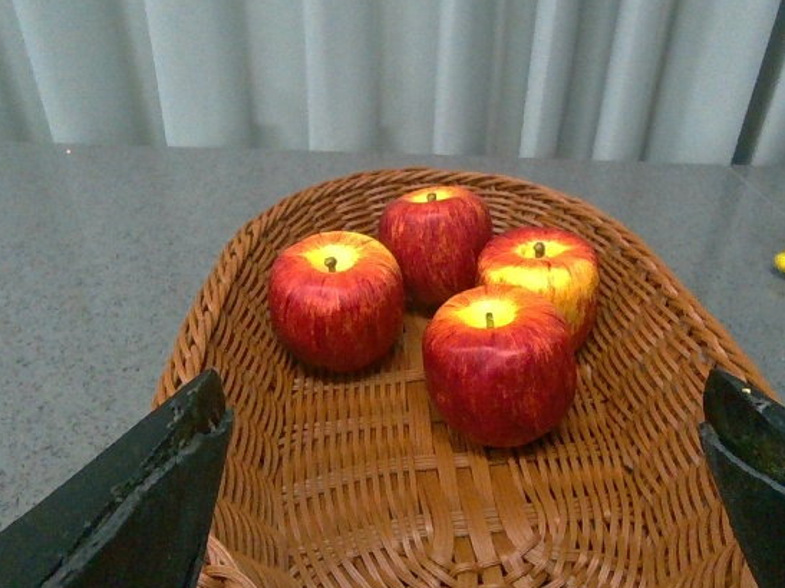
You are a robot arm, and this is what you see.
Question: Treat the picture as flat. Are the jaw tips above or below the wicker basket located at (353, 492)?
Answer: above

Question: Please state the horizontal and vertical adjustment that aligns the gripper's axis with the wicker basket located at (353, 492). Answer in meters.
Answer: 0.030m to the left / 0.142m down

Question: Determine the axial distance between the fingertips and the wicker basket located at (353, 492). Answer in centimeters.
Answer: 8.6cm

